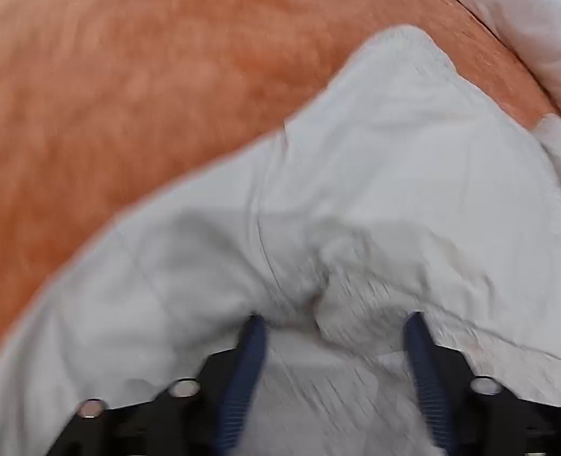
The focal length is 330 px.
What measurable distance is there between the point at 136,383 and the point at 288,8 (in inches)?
10.46

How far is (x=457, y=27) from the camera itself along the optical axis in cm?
39.9

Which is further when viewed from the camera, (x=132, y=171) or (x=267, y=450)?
(x=132, y=171)

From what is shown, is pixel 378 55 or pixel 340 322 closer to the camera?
pixel 340 322

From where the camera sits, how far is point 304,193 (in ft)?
0.452

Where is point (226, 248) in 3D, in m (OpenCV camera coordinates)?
(-0.020, 0.007, 0.125)

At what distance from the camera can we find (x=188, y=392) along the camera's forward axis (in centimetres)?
7.2

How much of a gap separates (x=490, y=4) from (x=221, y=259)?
70.4 centimetres

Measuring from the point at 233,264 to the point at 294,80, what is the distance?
4.98 inches

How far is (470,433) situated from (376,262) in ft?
0.271

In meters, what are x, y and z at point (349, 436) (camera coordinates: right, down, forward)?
(0.023, 0.079, 0.108)

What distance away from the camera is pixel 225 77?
17.4 cm

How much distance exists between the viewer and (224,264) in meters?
0.124

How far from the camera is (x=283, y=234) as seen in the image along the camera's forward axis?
0.130 meters

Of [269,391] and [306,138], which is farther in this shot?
[306,138]

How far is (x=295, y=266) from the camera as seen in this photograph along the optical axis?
0.128 m

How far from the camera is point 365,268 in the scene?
13.0 centimetres
